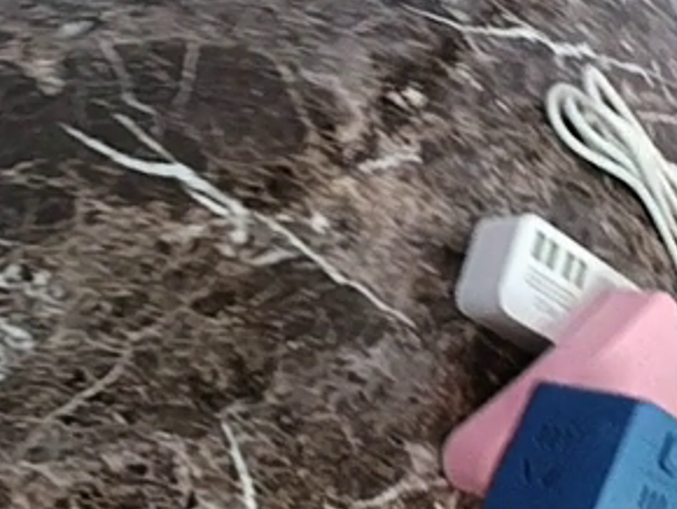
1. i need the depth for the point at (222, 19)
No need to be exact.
0.35m.
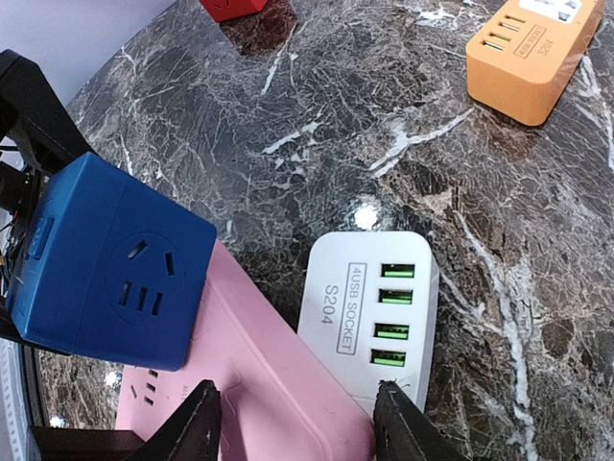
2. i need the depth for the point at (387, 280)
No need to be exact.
0.11m.
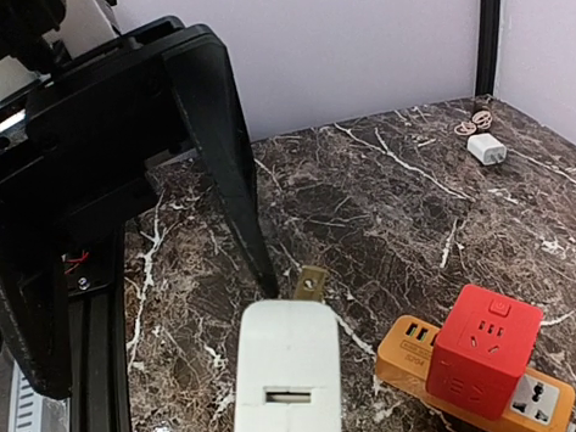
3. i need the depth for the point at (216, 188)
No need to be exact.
0.11m.
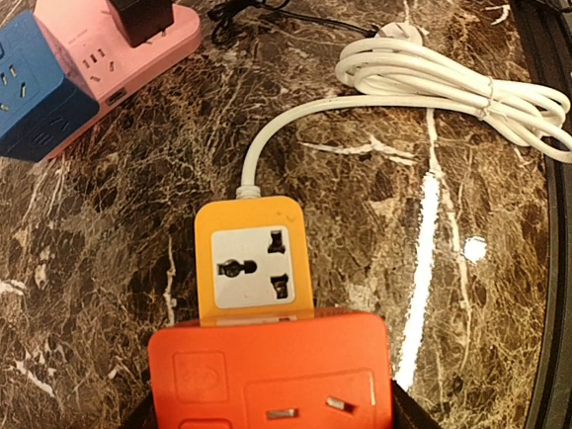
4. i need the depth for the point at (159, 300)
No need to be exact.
0.18m.
